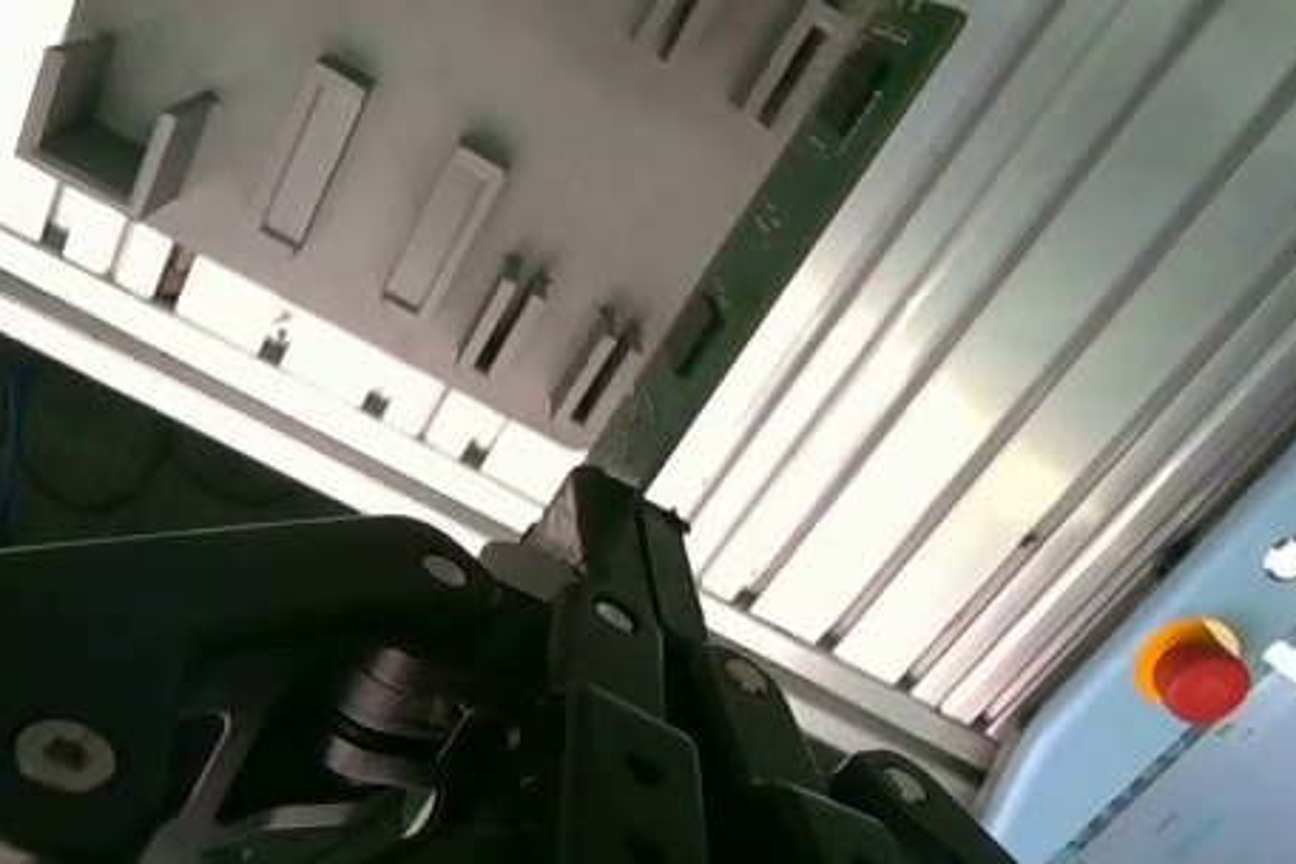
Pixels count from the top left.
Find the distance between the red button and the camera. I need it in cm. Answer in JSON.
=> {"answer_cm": 39.0}
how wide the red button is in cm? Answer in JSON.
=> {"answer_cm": 3.0}
